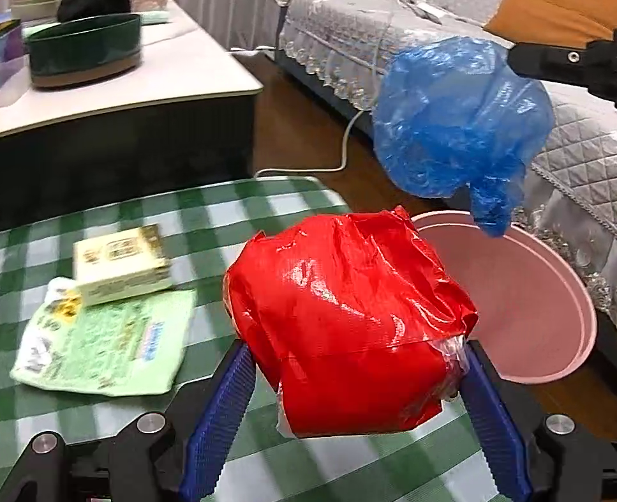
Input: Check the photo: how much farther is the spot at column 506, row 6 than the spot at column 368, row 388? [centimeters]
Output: 95.3
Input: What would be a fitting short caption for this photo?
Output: Gripper holding a crumpled red package
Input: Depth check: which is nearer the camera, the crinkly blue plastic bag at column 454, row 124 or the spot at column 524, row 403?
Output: spot at column 524, row 403
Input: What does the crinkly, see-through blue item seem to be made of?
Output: Thin plastic film
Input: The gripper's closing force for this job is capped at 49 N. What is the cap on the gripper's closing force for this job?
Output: The closing force is capped at 49 N.
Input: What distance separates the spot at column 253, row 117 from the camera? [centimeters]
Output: 36.3
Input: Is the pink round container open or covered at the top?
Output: It is open at the top.
